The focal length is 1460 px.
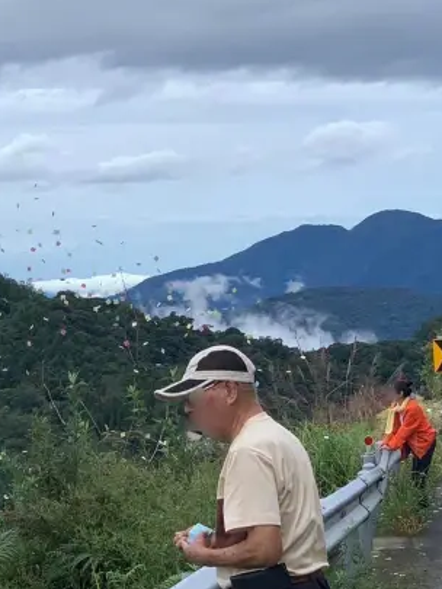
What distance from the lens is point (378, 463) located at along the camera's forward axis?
1256 cm

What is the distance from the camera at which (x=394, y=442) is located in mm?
16024

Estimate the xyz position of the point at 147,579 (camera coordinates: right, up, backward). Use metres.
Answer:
(-0.44, -1.71, -8.72)

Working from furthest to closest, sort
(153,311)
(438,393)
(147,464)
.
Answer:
(438,393), (153,311), (147,464)

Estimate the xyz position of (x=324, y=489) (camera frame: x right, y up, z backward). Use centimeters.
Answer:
(99, -185, -1374)

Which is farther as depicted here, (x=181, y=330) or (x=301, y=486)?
(x=181, y=330)

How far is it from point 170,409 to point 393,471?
3.62m

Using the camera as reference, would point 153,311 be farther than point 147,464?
Yes

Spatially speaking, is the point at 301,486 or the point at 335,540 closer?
the point at 301,486

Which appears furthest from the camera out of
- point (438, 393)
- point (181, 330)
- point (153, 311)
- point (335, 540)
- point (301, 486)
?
point (438, 393)

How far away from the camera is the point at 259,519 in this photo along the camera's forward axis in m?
4.58

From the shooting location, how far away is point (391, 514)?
14126mm

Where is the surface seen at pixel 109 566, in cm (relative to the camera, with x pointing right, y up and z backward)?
(-70, -172, -915)

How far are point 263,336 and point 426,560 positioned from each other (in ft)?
21.2

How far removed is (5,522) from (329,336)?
9.12m

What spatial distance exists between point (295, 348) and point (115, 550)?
8171 mm

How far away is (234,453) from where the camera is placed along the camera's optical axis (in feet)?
15.3

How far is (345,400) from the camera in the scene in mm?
19038

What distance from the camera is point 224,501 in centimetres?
470

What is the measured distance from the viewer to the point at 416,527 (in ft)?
46.2

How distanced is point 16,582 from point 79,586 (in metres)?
0.44

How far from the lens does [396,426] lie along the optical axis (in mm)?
16419

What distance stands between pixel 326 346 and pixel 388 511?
4016 mm
